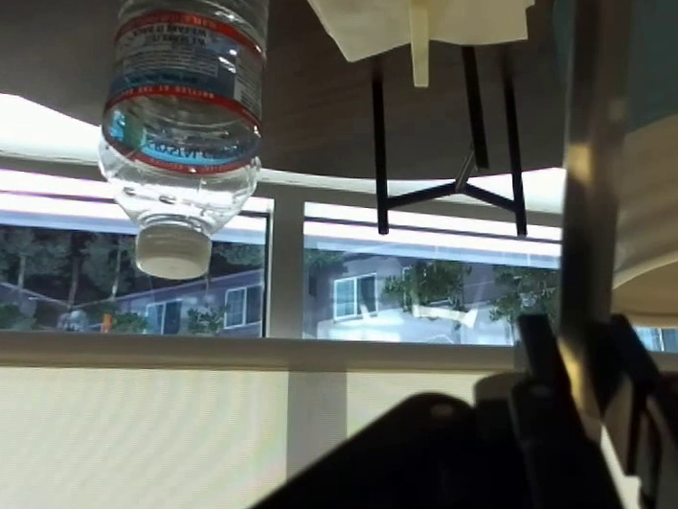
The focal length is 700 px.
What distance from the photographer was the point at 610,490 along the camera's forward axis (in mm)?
89

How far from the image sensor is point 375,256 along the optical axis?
100.4 centimetres

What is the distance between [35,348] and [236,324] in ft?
0.779

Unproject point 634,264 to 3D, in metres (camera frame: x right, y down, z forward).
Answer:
(0.135, 0.004, 0.307)

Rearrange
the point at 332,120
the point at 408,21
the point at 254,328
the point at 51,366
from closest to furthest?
the point at 408,21, the point at 332,120, the point at 51,366, the point at 254,328

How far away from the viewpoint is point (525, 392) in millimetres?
124

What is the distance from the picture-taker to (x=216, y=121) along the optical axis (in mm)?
292

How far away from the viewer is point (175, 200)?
0.288 meters

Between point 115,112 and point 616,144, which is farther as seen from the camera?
point 115,112

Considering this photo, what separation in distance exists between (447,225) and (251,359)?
36.1 cm

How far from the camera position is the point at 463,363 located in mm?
869

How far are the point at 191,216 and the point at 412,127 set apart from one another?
28.9 centimetres

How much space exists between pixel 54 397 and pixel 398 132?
49.7cm

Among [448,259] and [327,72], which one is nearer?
[327,72]

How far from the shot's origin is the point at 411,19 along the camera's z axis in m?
0.410

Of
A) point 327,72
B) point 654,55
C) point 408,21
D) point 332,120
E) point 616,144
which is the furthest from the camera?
point 332,120

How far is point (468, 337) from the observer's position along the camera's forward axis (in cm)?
99.6

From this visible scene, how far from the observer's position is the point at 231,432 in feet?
2.651

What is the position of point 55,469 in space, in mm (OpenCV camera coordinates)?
(-290, 224, 782)

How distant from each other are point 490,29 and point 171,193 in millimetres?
220

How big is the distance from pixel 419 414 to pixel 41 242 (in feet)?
3.212

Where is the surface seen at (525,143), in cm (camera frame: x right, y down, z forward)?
(15.1, -9.1, 55.8)

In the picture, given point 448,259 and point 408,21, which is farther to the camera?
point 448,259
